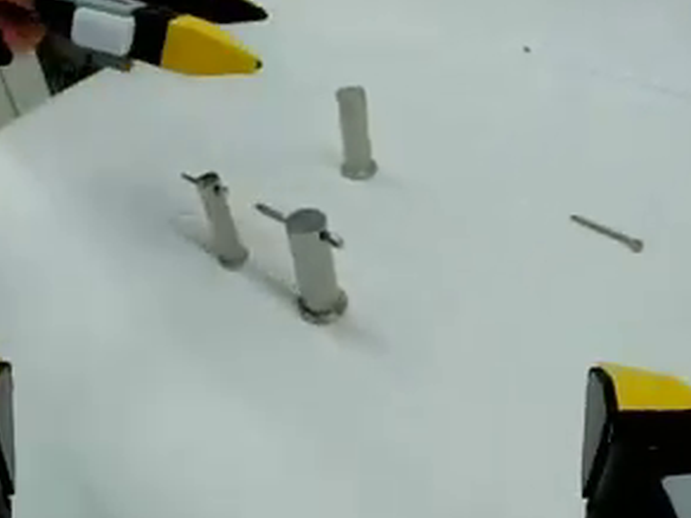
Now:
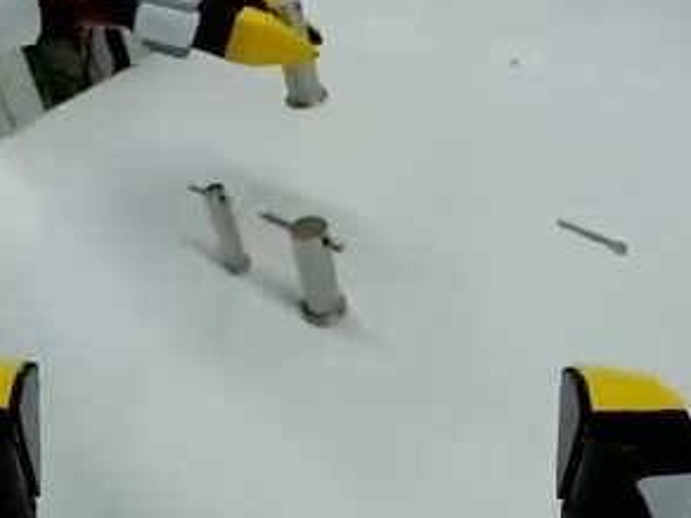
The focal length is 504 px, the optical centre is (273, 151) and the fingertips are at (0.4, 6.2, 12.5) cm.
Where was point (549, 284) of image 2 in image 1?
[560, 280]
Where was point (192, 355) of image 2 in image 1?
[183, 352]
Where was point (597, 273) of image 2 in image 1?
[610, 269]
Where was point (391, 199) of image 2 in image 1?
[396, 193]
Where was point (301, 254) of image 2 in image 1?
[298, 248]
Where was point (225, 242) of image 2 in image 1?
[221, 235]
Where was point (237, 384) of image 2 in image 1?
[229, 383]
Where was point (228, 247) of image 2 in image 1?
[223, 240]
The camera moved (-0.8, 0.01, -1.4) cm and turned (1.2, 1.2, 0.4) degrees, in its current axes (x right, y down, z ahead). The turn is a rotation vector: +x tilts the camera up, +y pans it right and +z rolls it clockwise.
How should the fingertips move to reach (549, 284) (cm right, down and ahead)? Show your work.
Match in image 1: (560, 280)
Lens distortion: too large to triangulate
Depth ≈ 25.8 cm
Right of the camera ≈ 16.2 cm
Down from the camera ≈ 7.8 cm
From the fingertips = (right, down, depth) − fingertips = (16.2, 7.8, 25.8) − (0.4, 6.2, 12.5) = (15.8, 1.6, 13.3) cm
Between the fingers? no
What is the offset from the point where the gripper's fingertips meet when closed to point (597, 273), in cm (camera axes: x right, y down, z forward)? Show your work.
Match in image 1: (610, 269)
Lens distortion: too large to triangulate
Depth ≈ 25.2 cm
Right of the camera ≈ 19.5 cm
Down from the camera ≈ 7.3 cm
From the fingertips = (right, down, depth) − fingertips = (19.5, 7.3, 25.2) − (0.4, 6.2, 12.5) = (19.1, 1.1, 12.7) cm
Between the fingers? no
